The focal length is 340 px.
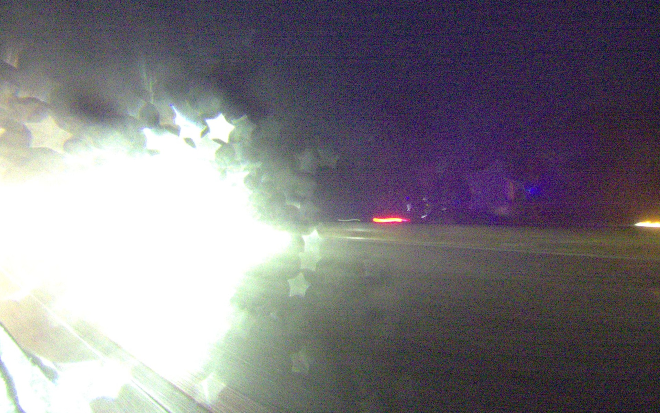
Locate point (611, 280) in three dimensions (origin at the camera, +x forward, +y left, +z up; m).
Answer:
(6.70, -5.58, -1.42)

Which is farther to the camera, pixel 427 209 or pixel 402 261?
pixel 427 209

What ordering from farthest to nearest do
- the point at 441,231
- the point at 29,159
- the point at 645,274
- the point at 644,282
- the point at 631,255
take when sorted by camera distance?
the point at 441,231 > the point at 631,255 > the point at 645,274 > the point at 644,282 > the point at 29,159

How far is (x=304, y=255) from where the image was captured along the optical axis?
1097 cm

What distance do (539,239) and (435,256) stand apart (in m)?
4.34

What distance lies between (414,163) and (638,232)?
2406 inches

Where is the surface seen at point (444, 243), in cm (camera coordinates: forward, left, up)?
(1386, -484, -152)

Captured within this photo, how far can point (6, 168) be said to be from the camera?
134 inches

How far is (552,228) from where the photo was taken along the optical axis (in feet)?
38.2

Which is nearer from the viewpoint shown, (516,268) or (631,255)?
(516,268)

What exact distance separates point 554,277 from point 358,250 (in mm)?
6244

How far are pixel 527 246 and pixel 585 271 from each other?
4.52 meters

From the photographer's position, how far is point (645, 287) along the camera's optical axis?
19.9ft

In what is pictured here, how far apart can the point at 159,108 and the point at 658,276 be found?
9.54m

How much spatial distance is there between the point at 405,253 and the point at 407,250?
25.6 inches

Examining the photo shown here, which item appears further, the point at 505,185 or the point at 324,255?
the point at 505,185

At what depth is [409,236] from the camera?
15045 mm

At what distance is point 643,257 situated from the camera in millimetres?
9531

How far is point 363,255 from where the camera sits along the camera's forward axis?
10755mm

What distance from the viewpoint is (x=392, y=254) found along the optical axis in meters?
10.7

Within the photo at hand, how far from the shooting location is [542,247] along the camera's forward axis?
38.3 feet

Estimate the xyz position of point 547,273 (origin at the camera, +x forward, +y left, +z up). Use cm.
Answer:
(748, -486, -143)

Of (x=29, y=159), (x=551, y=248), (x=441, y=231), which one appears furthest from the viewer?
(x=441, y=231)
